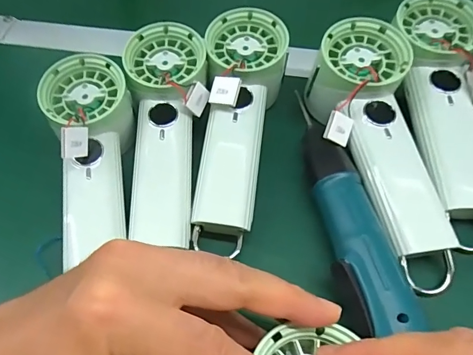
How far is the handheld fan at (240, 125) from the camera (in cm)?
31.2
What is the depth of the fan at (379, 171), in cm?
29.3
